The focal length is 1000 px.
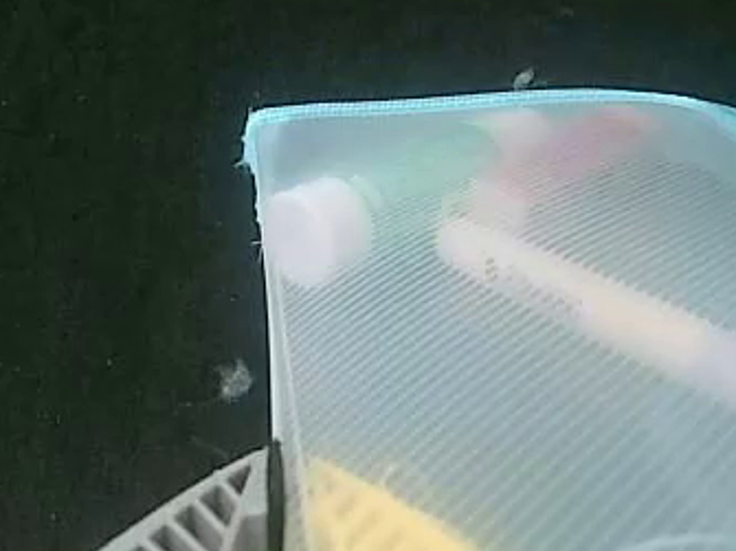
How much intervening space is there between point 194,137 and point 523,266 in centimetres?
8.8

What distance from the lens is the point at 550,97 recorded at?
254 mm

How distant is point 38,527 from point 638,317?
0.499ft

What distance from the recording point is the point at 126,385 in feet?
0.809

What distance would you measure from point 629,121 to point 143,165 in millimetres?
122

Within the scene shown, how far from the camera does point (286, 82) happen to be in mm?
253

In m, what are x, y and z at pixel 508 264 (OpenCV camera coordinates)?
(0.032, -0.002, 0.229)

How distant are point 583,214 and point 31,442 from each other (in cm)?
14.5

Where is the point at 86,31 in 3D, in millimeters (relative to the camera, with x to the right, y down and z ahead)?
(-70, -60, 254)

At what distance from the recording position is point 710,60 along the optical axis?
256mm

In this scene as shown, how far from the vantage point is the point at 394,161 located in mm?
246

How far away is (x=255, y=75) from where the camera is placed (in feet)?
0.831

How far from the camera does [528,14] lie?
0.840 feet

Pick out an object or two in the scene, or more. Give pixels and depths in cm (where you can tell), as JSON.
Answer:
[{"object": "pouch", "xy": [649, 486]}, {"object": "small white cap", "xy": [319, 229], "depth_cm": 23.6}]

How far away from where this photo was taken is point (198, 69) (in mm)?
253
